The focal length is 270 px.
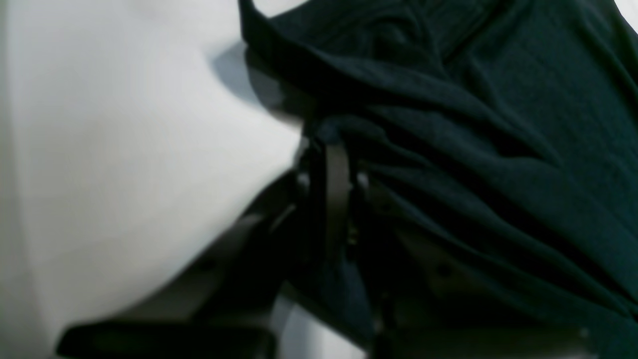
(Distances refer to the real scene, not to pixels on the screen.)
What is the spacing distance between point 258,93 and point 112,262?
0.085m

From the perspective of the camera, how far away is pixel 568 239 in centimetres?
15.2

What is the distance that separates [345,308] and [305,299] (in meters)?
0.017

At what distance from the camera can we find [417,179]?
0.132m

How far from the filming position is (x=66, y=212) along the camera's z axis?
9.7 cm

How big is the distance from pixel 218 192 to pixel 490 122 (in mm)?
145

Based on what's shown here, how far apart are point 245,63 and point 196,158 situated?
46 mm

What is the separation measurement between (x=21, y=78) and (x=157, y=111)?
4.8 centimetres

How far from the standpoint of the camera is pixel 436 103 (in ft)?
0.450

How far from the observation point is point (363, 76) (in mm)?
120

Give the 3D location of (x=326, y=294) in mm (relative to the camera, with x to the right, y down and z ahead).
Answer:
(1, 46, 110)

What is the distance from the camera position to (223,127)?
112 millimetres

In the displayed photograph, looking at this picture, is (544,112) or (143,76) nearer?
(143,76)

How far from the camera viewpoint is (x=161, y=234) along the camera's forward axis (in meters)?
0.103

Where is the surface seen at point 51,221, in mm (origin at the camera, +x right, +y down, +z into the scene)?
(-98, 14, 95)

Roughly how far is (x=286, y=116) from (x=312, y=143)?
1.6cm

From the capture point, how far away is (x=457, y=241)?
13.7 cm

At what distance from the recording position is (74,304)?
0.309 feet

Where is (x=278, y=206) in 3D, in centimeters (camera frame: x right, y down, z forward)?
(-1.4, 0.7, 8.4)

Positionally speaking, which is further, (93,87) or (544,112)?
(544,112)
